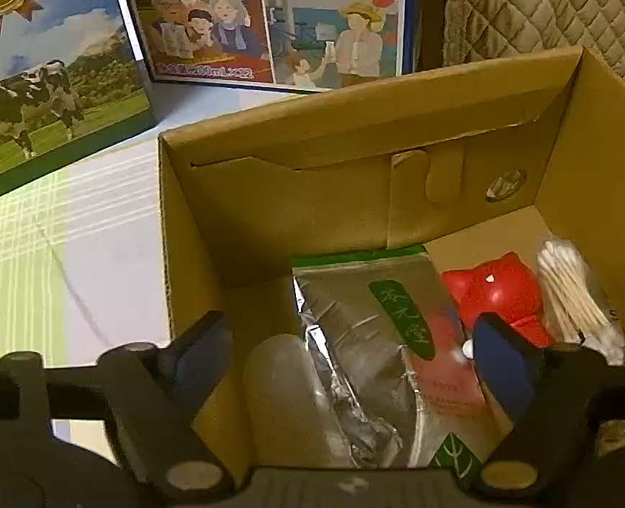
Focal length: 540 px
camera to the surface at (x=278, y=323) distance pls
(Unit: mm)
Its depth is about 303 mm.
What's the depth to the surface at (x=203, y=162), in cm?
Maybe 23.0 cm.
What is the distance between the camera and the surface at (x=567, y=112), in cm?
26.1 cm or so.
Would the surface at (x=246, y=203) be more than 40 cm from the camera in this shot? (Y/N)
N
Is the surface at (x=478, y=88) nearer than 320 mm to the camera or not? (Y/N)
Y
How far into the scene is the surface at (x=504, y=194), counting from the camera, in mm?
The surface at (x=504, y=194) sits about 311 mm away.
